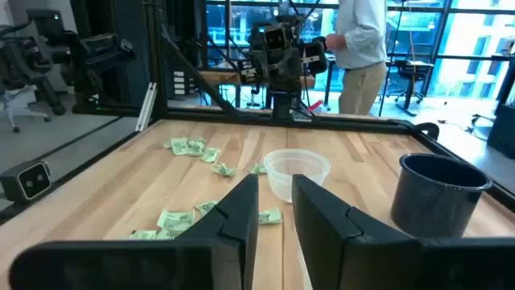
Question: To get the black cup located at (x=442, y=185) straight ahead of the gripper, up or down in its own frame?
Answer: down

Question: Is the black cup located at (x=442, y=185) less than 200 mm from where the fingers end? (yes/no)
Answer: no

